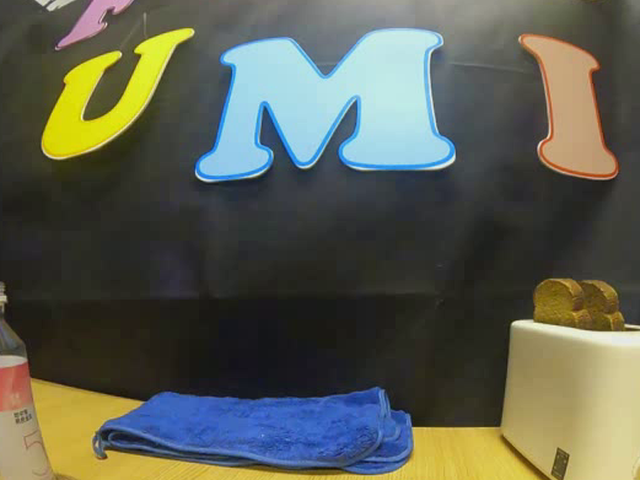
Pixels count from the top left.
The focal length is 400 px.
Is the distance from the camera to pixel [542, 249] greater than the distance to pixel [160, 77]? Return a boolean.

false

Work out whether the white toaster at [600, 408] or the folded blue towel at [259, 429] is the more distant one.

The folded blue towel lies farther out.

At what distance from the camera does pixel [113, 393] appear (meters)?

It's about 0.541 m away.

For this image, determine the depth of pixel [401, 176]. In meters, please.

0.496 m from the camera.

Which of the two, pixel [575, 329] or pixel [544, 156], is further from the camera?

Pixel [544, 156] is further.

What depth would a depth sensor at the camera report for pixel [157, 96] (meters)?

About 0.585 m from the camera.

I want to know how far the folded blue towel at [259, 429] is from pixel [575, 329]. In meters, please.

Approximately 0.339 m.

